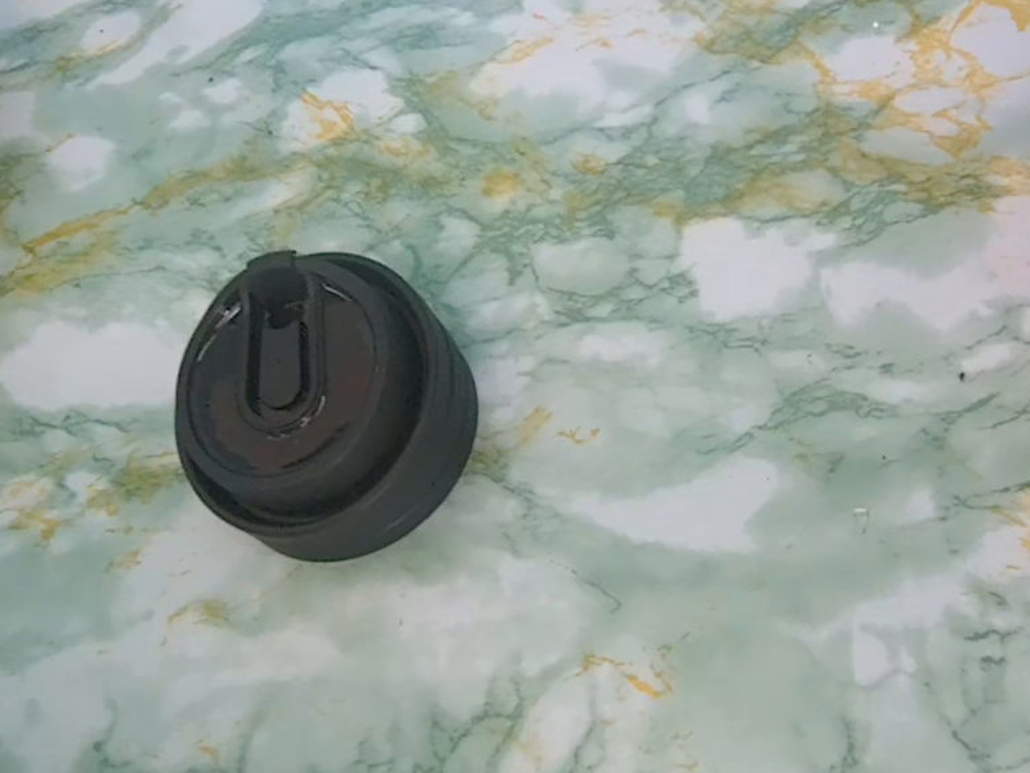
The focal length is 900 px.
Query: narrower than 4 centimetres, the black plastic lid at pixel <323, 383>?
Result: No.
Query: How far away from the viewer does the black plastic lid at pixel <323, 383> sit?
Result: 26.9 centimetres.
